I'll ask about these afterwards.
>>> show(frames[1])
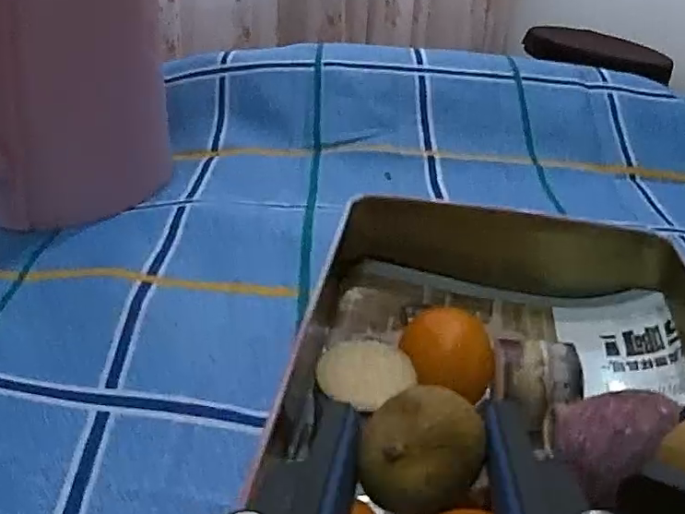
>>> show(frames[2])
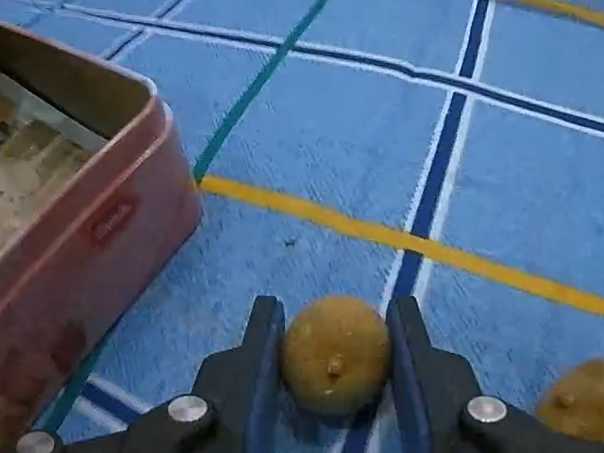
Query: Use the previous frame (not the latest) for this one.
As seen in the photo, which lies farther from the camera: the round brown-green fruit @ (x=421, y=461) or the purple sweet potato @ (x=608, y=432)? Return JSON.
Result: {"estimate": "purple sweet potato"}
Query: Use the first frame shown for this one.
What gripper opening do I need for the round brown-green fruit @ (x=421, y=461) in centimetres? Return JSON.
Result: {"estimate_cm": 2.5}
